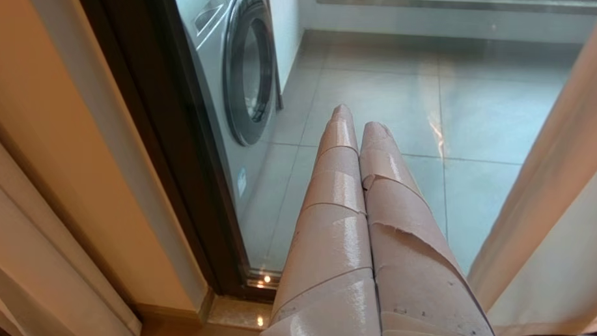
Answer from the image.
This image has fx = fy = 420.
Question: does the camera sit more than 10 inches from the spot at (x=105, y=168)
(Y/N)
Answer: Y.

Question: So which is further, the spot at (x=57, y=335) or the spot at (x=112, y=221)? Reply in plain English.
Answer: When the spot at (x=57, y=335) and the spot at (x=112, y=221) are compared by camera distance, the farther is the spot at (x=57, y=335).

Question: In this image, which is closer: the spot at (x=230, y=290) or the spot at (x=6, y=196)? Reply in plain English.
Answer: In the depth comparison of the spot at (x=230, y=290) and the spot at (x=6, y=196), the closer one is the spot at (x=6, y=196).

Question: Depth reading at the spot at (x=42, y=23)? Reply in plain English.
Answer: The camera is separated from the spot at (x=42, y=23) by 19.5 inches.

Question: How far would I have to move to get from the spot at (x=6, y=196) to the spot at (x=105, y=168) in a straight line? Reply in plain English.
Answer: The spot at (x=105, y=168) lies at a distance from the spot at (x=6, y=196) of about 6.1 inches.

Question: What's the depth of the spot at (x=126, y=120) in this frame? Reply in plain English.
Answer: The spot at (x=126, y=120) appears at a camera distance of 27.8 inches.

